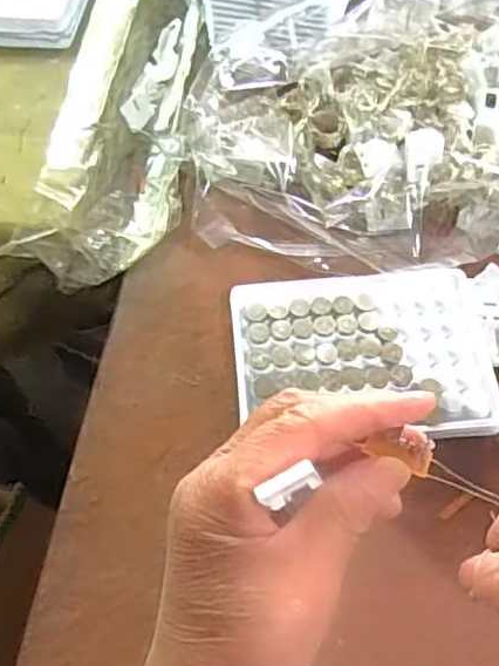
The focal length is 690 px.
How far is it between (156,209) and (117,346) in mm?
101

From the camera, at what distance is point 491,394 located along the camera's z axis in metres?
0.344

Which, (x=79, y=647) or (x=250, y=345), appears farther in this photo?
(x=250, y=345)

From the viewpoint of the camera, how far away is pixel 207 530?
0.209 meters

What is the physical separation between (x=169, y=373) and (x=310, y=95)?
0.197 meters

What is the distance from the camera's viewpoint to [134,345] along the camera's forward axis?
1.277 ft

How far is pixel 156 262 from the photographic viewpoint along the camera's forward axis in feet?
1.381

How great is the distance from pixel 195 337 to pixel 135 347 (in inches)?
1.32

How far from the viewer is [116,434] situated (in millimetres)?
364

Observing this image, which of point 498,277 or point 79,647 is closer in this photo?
point 79,647

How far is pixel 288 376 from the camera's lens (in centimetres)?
35.2

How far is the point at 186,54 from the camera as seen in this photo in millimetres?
513

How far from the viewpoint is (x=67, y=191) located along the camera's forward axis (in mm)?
406

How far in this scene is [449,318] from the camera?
37.0cm

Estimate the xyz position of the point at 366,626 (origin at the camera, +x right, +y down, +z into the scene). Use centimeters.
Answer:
(5.2, 13.0, 30.1)

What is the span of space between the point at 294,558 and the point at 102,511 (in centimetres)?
15.9

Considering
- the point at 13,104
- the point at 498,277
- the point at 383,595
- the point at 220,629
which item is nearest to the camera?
the point at 220,629

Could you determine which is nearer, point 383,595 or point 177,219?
point 383,595

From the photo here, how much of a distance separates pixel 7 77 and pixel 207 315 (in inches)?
8.44

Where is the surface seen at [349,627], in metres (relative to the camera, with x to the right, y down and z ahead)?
(0.044, 0.130, 0.302)

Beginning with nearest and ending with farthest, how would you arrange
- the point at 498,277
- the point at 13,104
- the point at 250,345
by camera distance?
the point at 250,345, the point at 498,277, the point at 13,104

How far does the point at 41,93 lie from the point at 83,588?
0.305m

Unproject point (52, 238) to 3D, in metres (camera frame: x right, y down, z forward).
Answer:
(-0.109, -0.052, 0.387)
